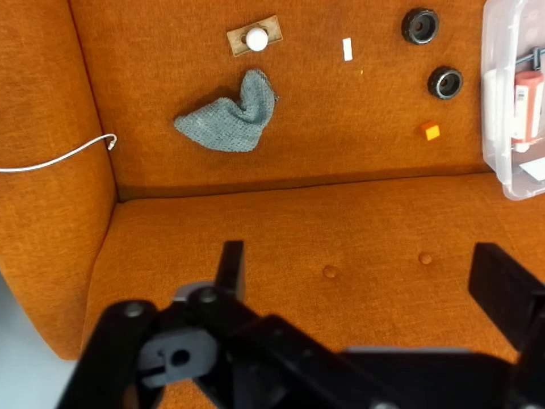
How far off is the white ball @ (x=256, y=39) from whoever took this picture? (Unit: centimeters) ~70.9 cm
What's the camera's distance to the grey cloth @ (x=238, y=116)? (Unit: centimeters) ~73.0 cm
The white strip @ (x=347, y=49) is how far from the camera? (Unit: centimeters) ~75.8 cm
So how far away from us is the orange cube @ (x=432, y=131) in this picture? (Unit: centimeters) ~85.2 cm
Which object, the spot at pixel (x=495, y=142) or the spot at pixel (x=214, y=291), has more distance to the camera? the spot at pixel (x=495, y=142)
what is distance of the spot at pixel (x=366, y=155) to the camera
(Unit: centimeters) ~86.8 cm
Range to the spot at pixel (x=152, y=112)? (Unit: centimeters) ~76.4 cm
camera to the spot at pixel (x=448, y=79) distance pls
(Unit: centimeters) ~80.1 cm
